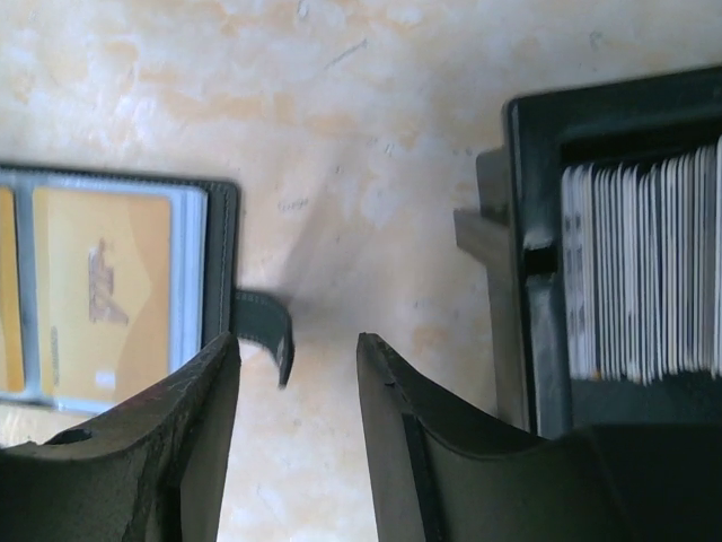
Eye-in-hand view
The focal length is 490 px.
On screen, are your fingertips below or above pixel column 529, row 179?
Below.
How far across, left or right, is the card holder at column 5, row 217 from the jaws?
Left 12.0 cm.
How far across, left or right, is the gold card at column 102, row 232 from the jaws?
Left 7.7 cm.
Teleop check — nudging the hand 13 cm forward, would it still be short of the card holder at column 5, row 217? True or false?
False.
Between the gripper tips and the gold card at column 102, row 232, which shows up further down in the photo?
The gripper tips.
